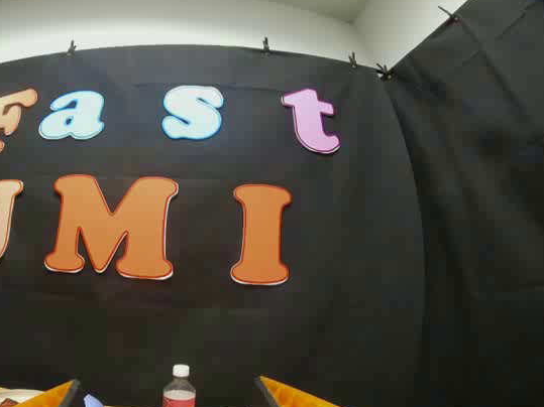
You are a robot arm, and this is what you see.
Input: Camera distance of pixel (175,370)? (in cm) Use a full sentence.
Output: The distance from the camera to pixel (175,370) is 45.8 cm.
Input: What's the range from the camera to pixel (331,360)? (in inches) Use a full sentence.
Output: Pixel (331,360) appears at a camera distance of 29.9 in.
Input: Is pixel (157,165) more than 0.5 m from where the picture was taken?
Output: Yes.
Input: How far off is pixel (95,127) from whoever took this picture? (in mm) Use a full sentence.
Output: Seen from the camera, pixel (95,127) lies at a depth of 819 mm.
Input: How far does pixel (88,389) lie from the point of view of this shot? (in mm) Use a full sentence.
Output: The camera sees pixel (88,389) at a depth of 578 mm.
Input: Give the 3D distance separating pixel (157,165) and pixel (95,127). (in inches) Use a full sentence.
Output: The direct distance between pixel (157,165) and pixel (95,127) works out to 9.4 in.
